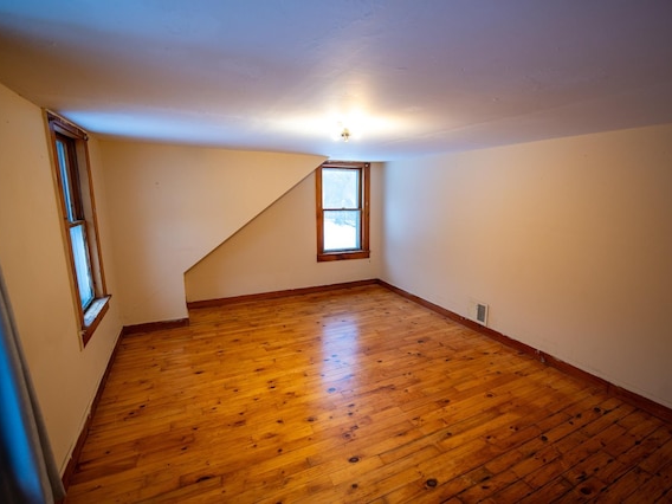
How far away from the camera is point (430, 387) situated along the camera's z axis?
2.65 meters

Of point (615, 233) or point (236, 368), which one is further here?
point (236, 368)

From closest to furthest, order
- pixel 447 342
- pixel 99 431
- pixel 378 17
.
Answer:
pixel 378 17
pixel 99 431
pixel 447 342

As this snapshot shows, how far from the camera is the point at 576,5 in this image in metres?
0.82

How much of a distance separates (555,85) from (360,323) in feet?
10.2

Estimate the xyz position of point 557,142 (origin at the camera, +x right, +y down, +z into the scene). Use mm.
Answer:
(1908, -938, 2737)

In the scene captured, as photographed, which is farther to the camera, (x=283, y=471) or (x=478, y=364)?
(x=478, y=364)

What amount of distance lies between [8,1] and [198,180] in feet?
10.1

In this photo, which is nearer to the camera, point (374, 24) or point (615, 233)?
point (374, 24)

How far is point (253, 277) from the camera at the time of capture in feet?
15.9

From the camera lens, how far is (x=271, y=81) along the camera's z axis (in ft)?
4.86

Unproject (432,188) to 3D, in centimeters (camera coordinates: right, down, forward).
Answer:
(127, -83, 425)

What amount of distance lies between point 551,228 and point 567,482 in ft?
6.42

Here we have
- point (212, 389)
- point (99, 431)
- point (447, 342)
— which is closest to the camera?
point (99, 431)

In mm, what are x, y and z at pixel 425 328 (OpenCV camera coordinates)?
(1059, 897, 3829)

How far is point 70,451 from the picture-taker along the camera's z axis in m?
1.93

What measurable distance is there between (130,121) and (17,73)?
0.93 metres

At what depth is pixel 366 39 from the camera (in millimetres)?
1054

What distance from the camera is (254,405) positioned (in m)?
2.51

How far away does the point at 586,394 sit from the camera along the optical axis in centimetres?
249

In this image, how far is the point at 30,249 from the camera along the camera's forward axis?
1.73 m

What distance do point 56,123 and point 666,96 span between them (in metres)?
3.52

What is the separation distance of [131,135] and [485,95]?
9.68ft
